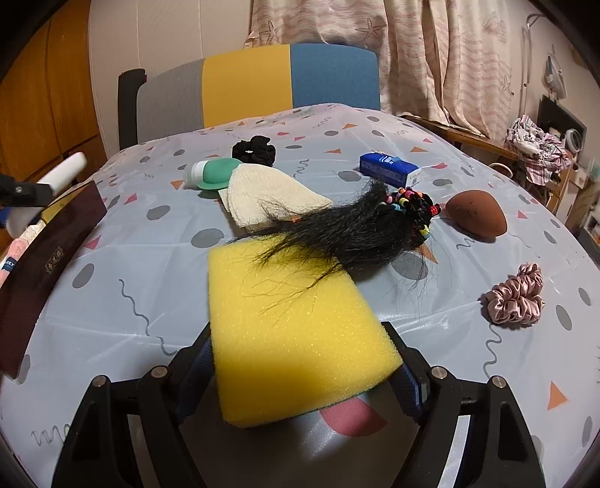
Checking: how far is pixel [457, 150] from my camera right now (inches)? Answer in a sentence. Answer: The camera is 20 inches from pixel [457, 150].
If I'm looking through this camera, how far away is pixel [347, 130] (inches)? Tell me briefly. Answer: About 17 inches from the camera.
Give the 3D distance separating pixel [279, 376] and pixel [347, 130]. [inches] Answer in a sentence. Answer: That's roughly 19 inches.
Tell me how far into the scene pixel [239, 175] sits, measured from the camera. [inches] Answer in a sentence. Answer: It's about 9 inches away.
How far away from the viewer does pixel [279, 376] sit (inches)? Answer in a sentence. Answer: It's 3 inches away.
